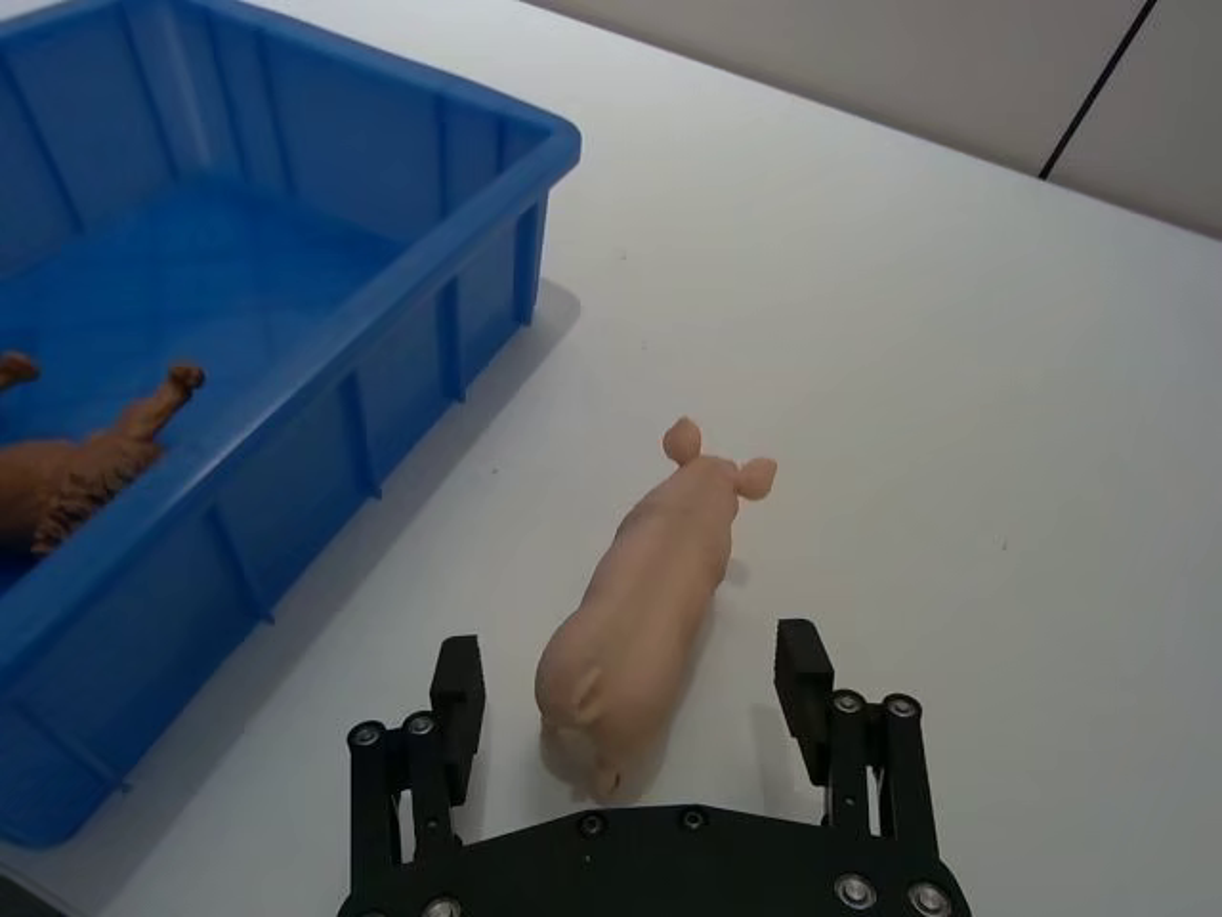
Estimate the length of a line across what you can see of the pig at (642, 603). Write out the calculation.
Actual size ≈ 8.8 cm
Edges: (569, 777), (706, 454)
Size in pixels = √((706 − 569)² + (777 − 454)²) = 351 px
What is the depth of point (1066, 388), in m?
0.307
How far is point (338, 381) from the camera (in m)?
0.169
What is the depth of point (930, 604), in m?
0.232
